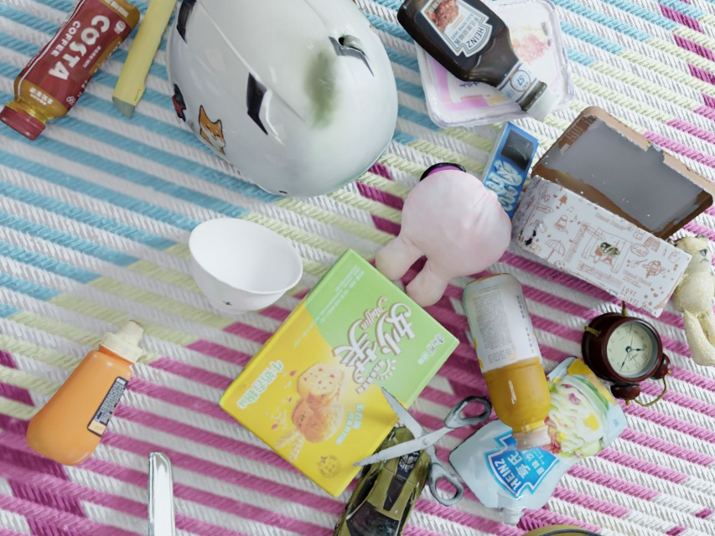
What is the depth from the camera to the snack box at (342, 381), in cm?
81.4
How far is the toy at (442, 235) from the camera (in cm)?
83.9
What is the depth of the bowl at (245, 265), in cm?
79.9
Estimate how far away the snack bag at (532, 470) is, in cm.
86.8
